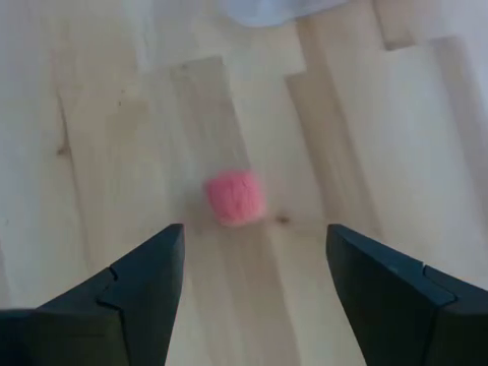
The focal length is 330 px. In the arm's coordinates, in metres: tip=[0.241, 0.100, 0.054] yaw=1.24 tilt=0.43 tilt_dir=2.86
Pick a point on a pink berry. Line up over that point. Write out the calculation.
Pink berry: pixel (235, 196)
Spot straight below the gripper: (256, 227)
Error right in the picture: about -0.011 m
Error up in the picture: about 0.015 m
Picture right, in the arm's axes = (cos(yaw), sin(yaw)) = (cos(1.24), sin(1.24)) = (0.325, 0.946)
Picture up, in the arm's axes = (-sin(yaw), cos(yaw)) = (-0.946, 0.325)
Move = error right * picture right + error up * picture up = -0.011 * (0.325, 0.946) + 0.015 * (-0.946, 0.325) = (-0.018, -0.006) m
Goal = tip + move = (0.241, 0.100) + (-0.018, -0.006) = (0.223, 0.094) m
Distance to move = sqrt((-0.018)^2 + (-0.006)^2) = 0.019 m
Already lined up (within 0.02 m)? 0.019 < 0.02, so yes
